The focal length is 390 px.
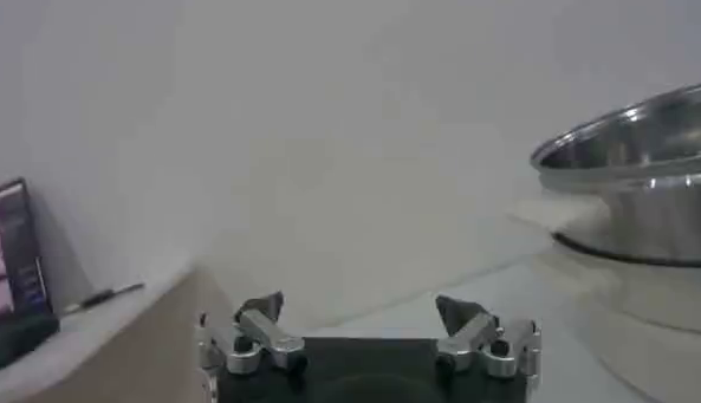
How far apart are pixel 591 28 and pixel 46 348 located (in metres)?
0.86

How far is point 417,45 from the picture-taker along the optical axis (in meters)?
0.60

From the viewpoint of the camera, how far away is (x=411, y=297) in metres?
0.70

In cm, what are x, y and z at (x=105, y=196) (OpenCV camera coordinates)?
(-42.6, -0.8, 66.5)

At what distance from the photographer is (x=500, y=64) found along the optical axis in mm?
603

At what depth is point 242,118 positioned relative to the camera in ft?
2.06

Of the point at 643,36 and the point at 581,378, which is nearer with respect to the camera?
the point at 581,378

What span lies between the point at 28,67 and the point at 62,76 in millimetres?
54

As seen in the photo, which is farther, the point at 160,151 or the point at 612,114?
the point at 160,151

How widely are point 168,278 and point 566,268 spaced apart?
0.55m

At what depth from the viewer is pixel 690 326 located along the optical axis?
27.2 cm

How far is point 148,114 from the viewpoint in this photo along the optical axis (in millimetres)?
629

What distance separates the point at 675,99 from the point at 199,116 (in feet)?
2.07

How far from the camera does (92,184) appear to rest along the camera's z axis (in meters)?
0.66

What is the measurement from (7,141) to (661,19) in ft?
3.46

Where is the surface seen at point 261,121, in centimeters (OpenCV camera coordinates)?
(-14.4, -13.0, 62.8)

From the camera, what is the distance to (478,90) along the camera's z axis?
0.61m

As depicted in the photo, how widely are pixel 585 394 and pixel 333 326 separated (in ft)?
1.40

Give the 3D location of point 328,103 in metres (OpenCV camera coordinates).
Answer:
(-0.036, -0.156, 0.620)

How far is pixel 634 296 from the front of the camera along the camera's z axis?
29.6 centimetres

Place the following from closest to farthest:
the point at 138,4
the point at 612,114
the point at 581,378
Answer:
the point at 581,378 < the point at 612,114 < the point at 138,4

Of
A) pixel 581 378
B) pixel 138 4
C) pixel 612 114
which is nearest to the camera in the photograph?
pixel 581 378
